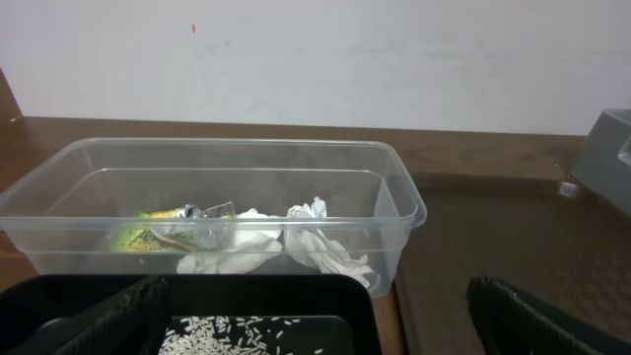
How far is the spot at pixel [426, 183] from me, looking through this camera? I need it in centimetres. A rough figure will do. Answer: About 45 centimetres.
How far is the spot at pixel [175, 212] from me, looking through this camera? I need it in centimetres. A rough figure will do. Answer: About 33 centimetres.
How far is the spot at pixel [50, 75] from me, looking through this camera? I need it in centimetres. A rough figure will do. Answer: About 56 centimetres.
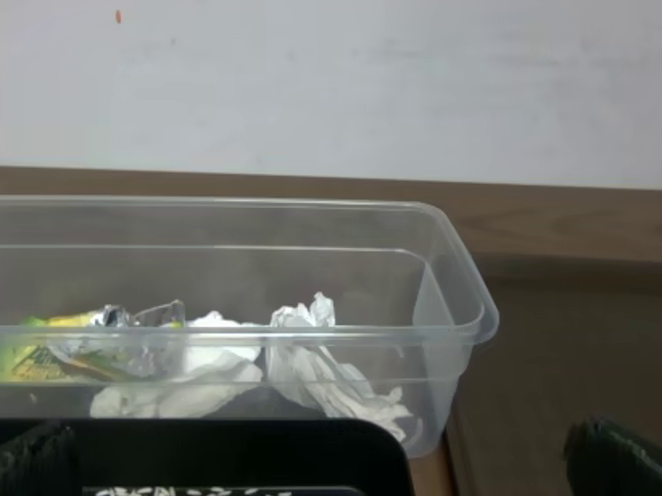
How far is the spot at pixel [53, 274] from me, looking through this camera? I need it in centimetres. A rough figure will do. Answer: About 34 centimetres.
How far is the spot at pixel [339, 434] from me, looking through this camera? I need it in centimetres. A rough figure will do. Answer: About 25 centimetres.
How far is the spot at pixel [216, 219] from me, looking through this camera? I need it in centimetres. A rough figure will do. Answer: About 33 centimetres.
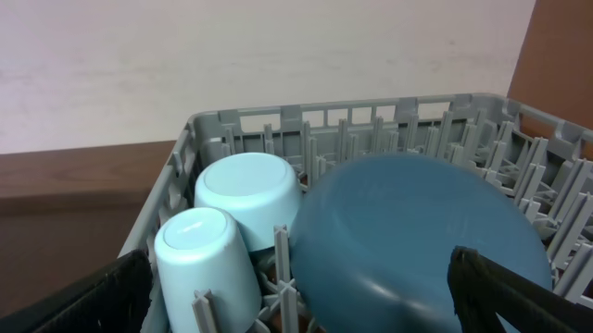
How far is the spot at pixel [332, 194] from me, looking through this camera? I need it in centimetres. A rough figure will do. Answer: About 24 centimetres.
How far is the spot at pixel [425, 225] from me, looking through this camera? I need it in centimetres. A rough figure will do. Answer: About 22 centimetres.
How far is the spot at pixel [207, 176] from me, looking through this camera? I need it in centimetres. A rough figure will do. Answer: About 30 centimetres.
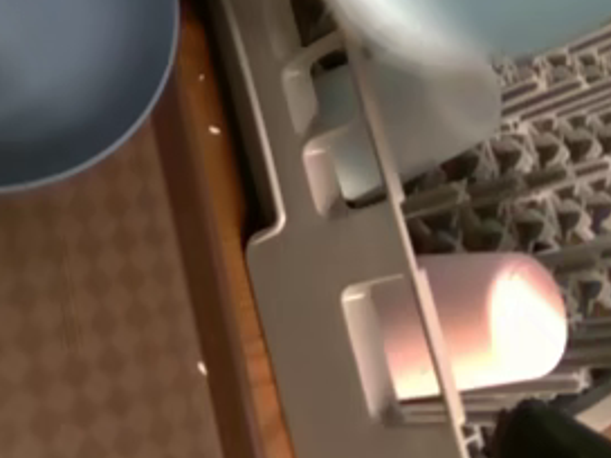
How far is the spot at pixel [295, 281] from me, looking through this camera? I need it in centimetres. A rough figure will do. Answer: About 36 centimetres.
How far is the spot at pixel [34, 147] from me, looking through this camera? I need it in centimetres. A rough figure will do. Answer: About 29 centimetres.
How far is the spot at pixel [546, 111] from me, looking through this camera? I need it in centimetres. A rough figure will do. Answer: About 59 centimetres.
